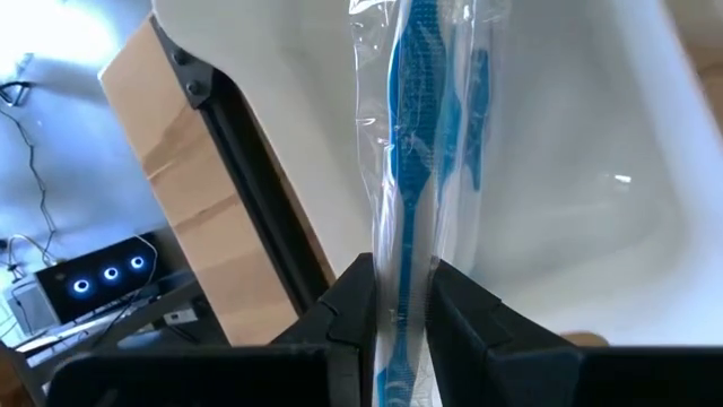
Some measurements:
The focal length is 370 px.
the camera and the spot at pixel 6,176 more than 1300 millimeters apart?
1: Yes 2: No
1
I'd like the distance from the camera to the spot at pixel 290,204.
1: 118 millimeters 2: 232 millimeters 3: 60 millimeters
2
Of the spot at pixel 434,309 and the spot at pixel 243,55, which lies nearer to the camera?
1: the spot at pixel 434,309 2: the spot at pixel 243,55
1
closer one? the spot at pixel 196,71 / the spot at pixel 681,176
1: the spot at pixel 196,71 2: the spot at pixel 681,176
2
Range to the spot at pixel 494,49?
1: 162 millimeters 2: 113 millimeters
1
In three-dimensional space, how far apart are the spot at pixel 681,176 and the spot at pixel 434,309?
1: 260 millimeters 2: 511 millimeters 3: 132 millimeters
3
